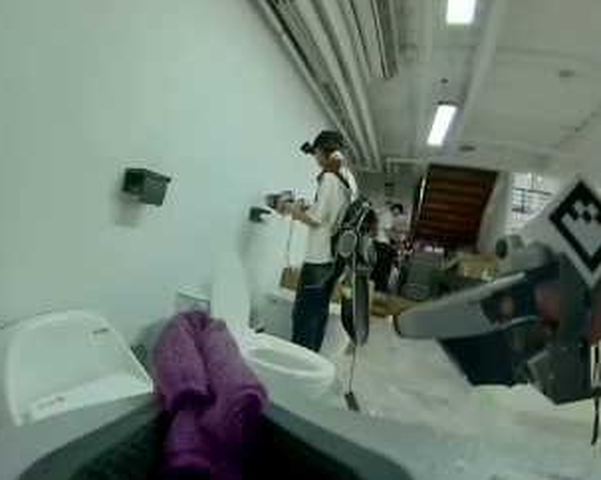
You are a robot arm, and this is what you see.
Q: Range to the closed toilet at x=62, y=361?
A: approximately 0.6 meters
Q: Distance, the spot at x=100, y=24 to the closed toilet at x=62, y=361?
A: approximately 1.2 meters
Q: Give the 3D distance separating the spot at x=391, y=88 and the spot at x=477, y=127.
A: approximately 1.3 meters
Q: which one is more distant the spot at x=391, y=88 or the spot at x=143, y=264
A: the spot at x=391, y=88
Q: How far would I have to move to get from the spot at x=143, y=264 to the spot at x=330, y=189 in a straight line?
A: approximately 1.1 meters
